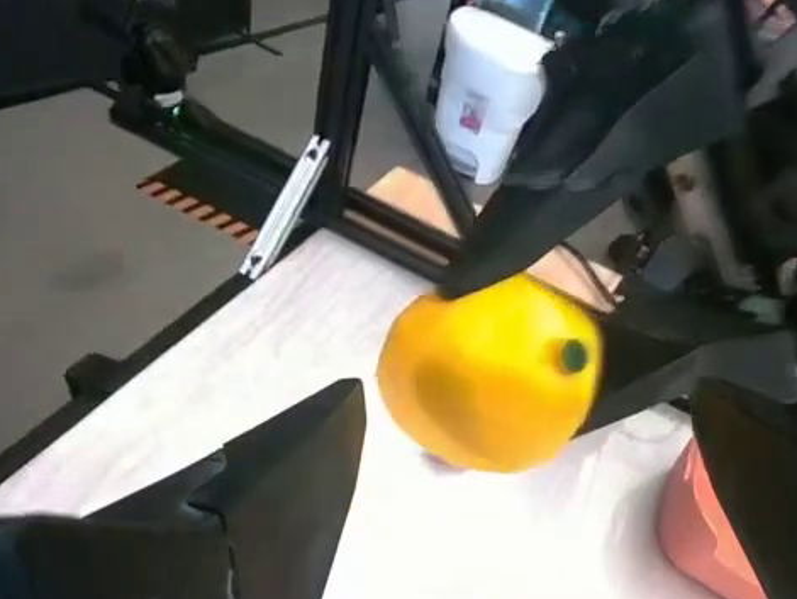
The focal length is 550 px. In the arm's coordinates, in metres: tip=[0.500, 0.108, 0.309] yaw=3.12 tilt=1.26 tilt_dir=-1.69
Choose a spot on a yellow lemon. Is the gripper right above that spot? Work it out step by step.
Yellow lemon: pixel (490, 360)
Going straight down, the gripper lands at: (529, 400)
Offset right in the picture ≈ -0.010 m
Offset up in the picture ≈ 0.003 m
Picture right, in the arm's axes = (cos(yaw), sin(yaw)) = (cos(3.12), sin(3.12)) = (-1.000, 0.022)
Picture up, in the arm's axes = (-sin(yaw), cos(yaw)) = (-0.022, -1.000)
Move = offset right × picture right + offset up × picture up = -0.010 × (-1.000, 0.022) + 0.003 × (-0.022, -1.000) = (0.010, -0.003) m
Goal = tip + move = (0.500, 0.108) + (0.010, -0.003) = (0.510, 0.105) m
Distance to move = √(0.010² + (-0.003)²) = 0.010 m
Lined up (within 0.02 m)? 0.010 < 0.02, so yes
